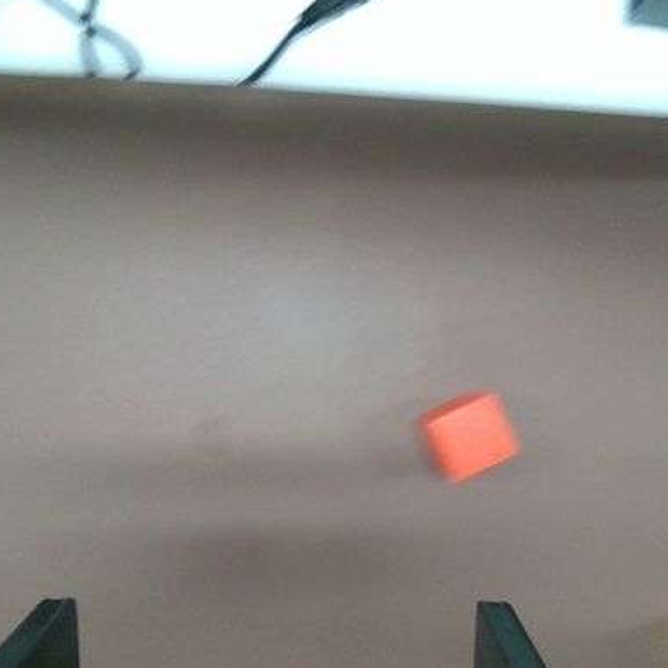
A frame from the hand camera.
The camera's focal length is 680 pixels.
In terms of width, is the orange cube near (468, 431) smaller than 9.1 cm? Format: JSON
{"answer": true}
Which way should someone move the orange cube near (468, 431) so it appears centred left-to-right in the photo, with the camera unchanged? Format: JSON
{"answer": "left"}
